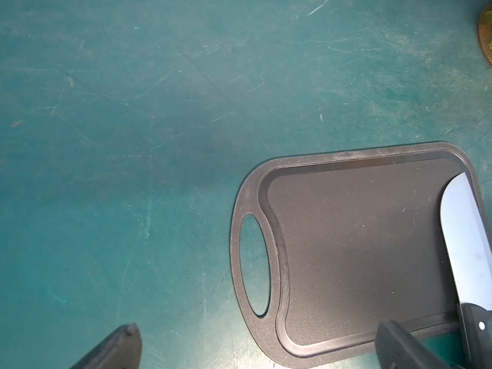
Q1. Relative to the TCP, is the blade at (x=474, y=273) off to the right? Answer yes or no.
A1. Yes.

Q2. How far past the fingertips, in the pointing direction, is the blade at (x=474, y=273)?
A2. Roughly 14.9cm.

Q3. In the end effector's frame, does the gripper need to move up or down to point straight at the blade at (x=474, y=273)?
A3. Down.

